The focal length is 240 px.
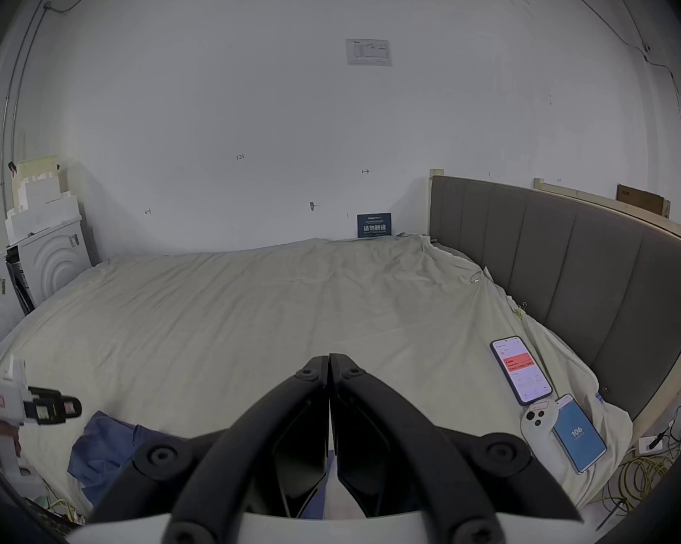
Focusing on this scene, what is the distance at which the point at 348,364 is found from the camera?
0.316 ft

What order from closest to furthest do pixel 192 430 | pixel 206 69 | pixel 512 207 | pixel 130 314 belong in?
pixel 192 430 → pixel 512 207 → pixel 130 314 → pixel 206 69

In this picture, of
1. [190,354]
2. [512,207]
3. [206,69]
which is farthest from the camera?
[206,69]

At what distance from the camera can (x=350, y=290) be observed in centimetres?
68.8

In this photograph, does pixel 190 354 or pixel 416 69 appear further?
pixel 416 69

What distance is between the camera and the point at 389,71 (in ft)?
2.876

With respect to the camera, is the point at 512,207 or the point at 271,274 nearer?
the point at 512,207

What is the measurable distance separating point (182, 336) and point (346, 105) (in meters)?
1.137

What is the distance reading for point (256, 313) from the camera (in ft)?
1.989

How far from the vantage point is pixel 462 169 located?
1106 mm

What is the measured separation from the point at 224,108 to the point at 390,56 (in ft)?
2.882

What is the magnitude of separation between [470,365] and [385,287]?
1.110ft

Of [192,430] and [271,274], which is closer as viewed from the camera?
[192,430]

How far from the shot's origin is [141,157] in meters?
0.929

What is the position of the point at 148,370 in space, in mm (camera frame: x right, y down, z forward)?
(-420, 228, 387)

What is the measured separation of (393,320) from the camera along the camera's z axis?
1.793ft

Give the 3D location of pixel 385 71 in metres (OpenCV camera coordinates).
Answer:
(0.232, -0.974, 0.878)

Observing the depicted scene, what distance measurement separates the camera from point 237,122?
3.069ft

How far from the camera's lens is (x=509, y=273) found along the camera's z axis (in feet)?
1.787

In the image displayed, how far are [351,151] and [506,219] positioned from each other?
0.781 m

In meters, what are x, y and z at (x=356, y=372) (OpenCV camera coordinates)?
(0.007, 0.040, 0.089)

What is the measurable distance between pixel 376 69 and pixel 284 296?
3.703 feet

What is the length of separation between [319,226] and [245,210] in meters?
0.387
